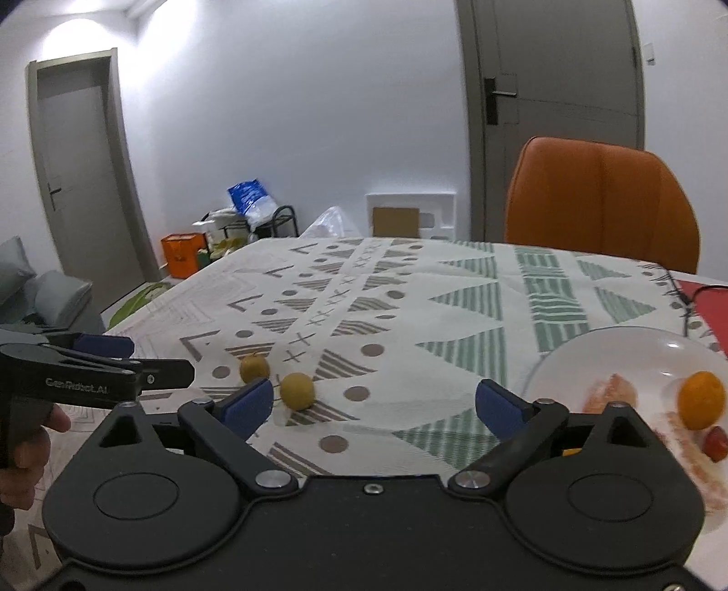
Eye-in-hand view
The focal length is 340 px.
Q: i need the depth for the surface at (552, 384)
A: 18.3 cm
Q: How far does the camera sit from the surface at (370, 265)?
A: 42.8 cm
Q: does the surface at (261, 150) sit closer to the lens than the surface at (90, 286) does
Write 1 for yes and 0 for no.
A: 0
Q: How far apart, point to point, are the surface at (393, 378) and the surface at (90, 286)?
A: 158.1 cm
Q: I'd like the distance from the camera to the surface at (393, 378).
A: 24.8 cm
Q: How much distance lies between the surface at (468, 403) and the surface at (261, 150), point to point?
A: 200.7 cm
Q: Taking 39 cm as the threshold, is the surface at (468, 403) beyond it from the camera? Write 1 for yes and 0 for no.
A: 0
